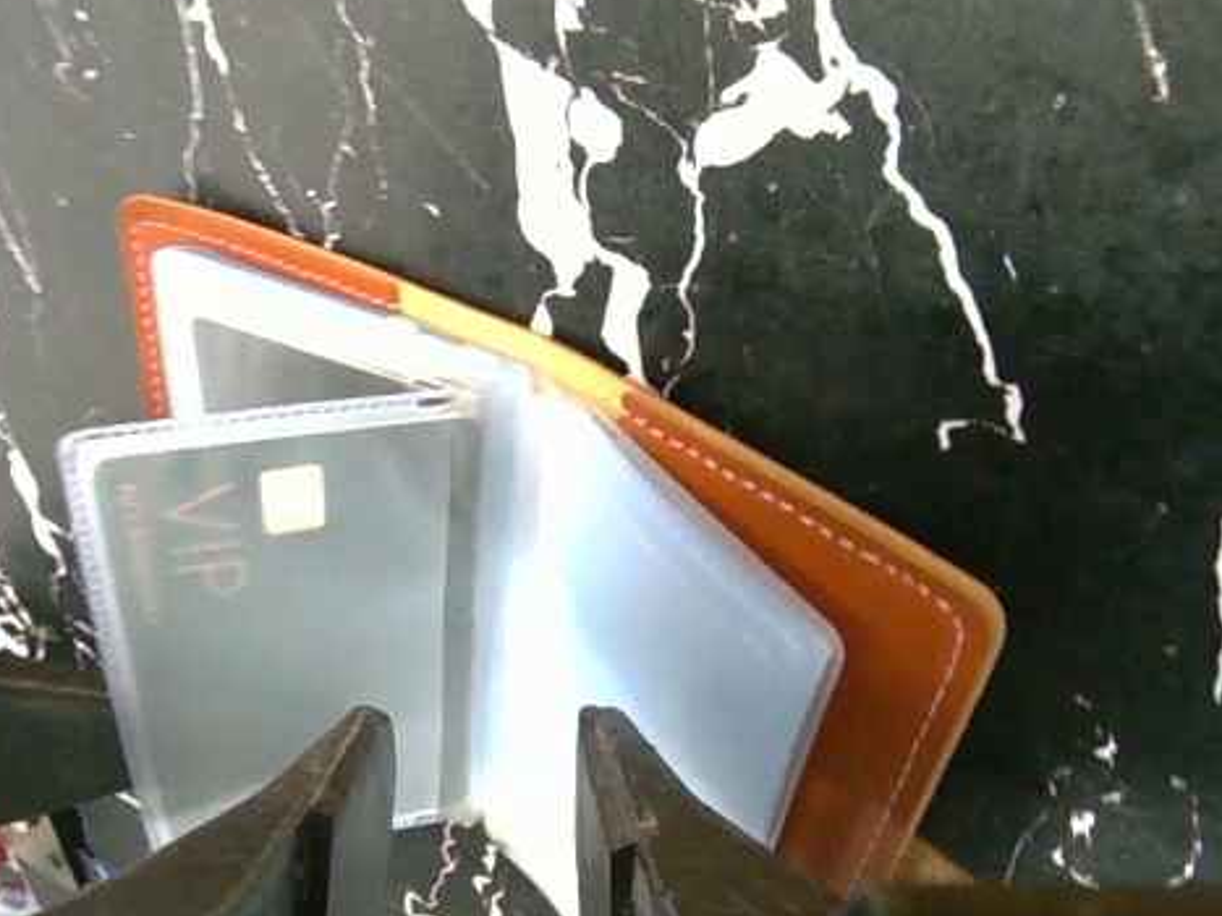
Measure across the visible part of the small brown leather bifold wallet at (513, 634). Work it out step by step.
True size ~ 12.2 cm
Edge pixels: (66, 485), (938, 776)
Apparent size = sqrt((938 - 66)**2 + (776 - 485)**2) = 919 px
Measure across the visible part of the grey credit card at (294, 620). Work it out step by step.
True size ~ 5.6 cm
Edge pixels: (101, 641), (466, 602)
Apparent size = sqrt((466 - 101)**2 + (641 - 602)**2) = 367 px
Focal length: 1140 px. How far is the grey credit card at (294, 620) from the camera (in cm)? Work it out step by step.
Depth = focal length * true size / apparent size = 1140 * 5.6 / 367 = 17.4 cm
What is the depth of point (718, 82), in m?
0.131
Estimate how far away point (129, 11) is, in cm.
17.9
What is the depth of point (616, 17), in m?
0.134
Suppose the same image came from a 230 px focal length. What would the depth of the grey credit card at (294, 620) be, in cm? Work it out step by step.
Depth = focal length * true size / apparent size = 230 * 5.6 / 367 = 3.5 cm
